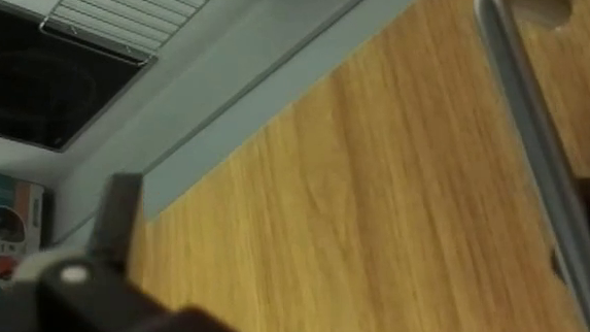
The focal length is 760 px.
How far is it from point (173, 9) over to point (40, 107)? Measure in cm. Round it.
31

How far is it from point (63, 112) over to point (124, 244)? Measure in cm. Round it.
110

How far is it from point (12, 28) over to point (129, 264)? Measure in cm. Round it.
94

